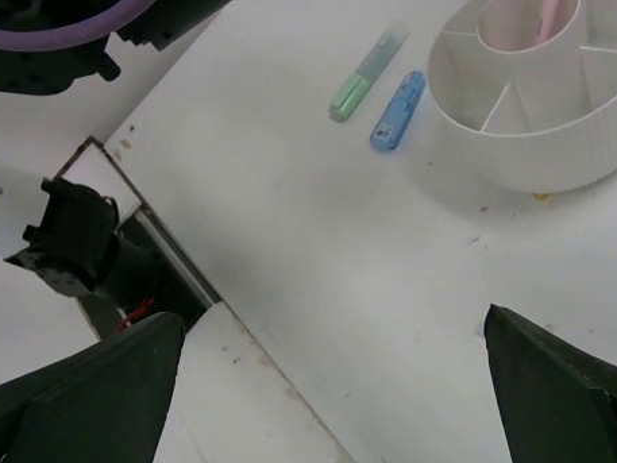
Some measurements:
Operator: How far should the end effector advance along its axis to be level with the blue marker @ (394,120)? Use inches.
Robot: 12.5 inches.
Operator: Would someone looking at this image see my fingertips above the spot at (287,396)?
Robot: Yes.
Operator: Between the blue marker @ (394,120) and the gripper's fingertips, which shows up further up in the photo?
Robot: The blue marker @ (394,120).
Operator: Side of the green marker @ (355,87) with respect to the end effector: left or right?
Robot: Right.
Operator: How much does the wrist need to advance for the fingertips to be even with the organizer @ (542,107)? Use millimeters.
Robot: 216 millimeters.
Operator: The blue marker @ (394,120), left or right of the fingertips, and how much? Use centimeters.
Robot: Right 4.6 centimeters.
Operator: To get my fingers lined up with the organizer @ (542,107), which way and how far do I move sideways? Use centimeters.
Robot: Right 13.2 centimeters.
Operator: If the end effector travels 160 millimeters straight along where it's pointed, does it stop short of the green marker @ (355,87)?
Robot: Yes.
